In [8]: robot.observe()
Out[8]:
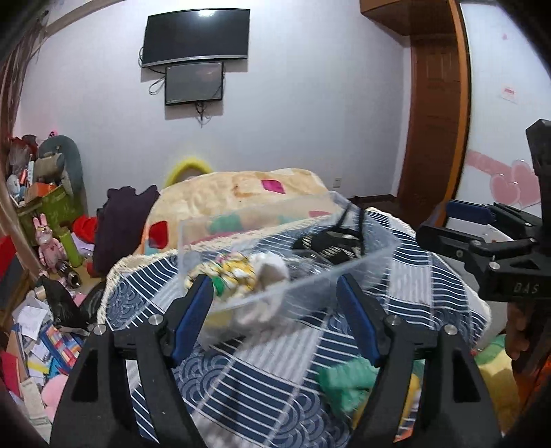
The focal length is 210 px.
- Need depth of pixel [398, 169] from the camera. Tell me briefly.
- The z-distance from the camera to pixel [398, 169] is 2.1 meters.
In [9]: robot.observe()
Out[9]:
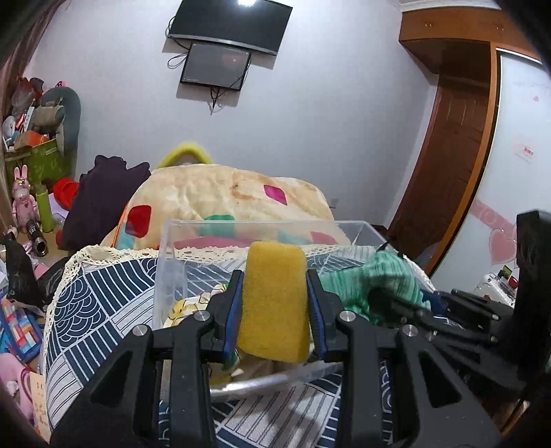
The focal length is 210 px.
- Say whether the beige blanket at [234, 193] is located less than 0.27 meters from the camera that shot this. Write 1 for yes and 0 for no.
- 0
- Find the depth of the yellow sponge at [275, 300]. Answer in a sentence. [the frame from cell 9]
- The yellow sponge at [275, 300] lies at roughly 0.1 meters from the camera.
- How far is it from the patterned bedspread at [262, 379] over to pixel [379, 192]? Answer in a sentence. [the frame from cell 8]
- Measured in 3D, the distance from the patterned bedspread at [262, 379] to pixel [379, 192] is 2.4 meters.
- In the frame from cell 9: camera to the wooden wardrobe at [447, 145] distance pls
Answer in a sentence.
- The distance from the camera to the wooden wardrobe at [447, 145] is 1.5 meters.
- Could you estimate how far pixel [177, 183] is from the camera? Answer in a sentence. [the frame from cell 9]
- Relative to the camera, pixel [177, 183] sits at a depth of 0.6 meters.
